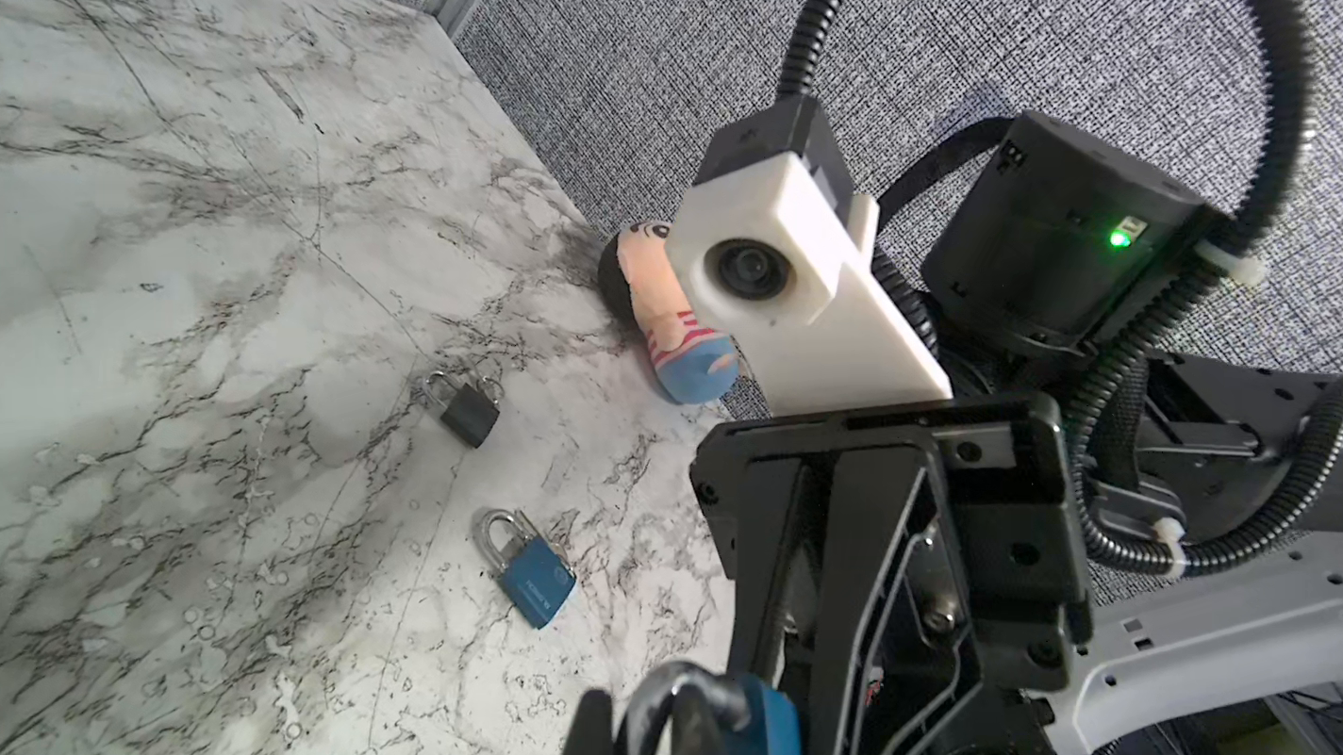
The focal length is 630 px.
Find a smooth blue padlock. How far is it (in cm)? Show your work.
Pixel: (536, 580)
Opposite edges: (483, 514), (558, 607)
Size in the image = √((558 − 483)² + (607 − 514)²) = 119 px
Actual size ≈ 6.4 cm
Distance from the camera = focal length × actual size / size in the image = 630 × 6.4 / 119 = 33.9 cm
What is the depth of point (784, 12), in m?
0.635
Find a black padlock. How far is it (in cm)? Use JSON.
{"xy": [472, 411], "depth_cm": 38.6}
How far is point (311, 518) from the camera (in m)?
0.287
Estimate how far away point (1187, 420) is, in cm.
25.8
